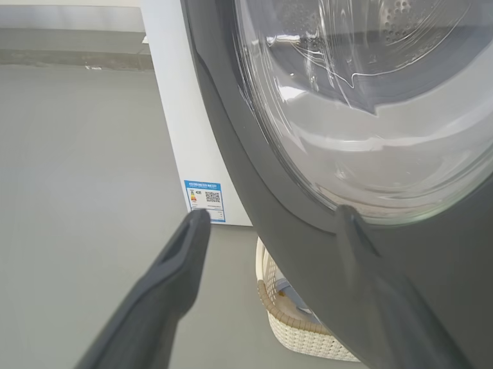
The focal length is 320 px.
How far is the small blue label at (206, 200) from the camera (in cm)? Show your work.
Real span ≈ 6.4 cm
Opposite edges: (188, 203), (222, 199)
Apparent span = √((222 - 188)² + (203 - 199)²) = 34 px
Distance = focal length × real span / apparent span = 320 × 6.4 / 34 = 60.2 cm
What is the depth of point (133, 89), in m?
1.08
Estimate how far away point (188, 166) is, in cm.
53.4
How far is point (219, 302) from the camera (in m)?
0.52
